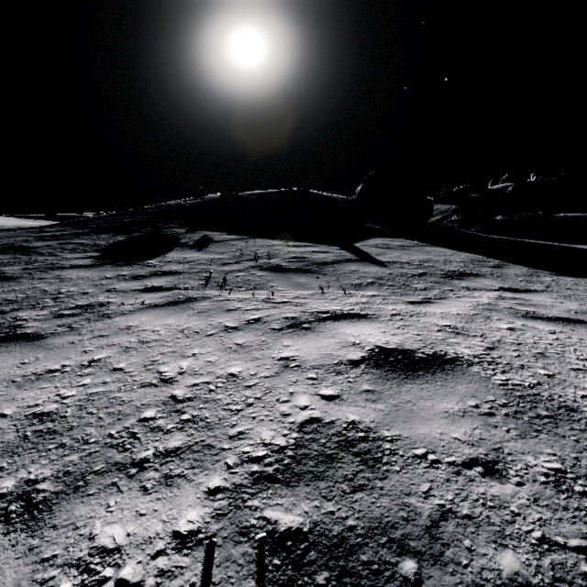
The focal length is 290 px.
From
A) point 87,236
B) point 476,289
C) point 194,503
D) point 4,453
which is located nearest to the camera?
point 194,503

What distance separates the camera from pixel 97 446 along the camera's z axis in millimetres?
1347

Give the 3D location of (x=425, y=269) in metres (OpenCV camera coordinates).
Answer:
(2.70, -0.50, 6.02)

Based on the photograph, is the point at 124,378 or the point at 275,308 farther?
the point at 275,308

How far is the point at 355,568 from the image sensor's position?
0.84 meters

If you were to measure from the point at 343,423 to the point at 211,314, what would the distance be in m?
2.17

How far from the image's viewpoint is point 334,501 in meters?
1.02

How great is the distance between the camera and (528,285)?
5051 millimetres

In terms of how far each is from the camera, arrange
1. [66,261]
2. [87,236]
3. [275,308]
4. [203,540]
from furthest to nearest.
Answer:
1. [87,236]
2. [66,261]
3. [275,308]
4. [203,540]

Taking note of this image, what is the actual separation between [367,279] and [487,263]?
361 centimetres

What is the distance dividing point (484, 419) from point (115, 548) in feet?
4.98

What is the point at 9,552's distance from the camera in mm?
923

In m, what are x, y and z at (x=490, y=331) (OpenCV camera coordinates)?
(1.66, 0.32, 2.48)

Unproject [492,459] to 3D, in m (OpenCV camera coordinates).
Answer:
(0.79, 0.65, 1.16)

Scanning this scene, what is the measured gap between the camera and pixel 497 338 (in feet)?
7.54

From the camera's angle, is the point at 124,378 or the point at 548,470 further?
the point at 124,378

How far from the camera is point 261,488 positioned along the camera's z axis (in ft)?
3.52

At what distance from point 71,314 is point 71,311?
14 cm

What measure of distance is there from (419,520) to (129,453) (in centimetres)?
117

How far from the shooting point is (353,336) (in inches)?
88.6

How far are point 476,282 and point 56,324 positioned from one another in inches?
244

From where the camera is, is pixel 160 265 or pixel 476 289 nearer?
pixel 476 289

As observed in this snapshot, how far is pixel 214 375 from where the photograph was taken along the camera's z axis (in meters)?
1.87
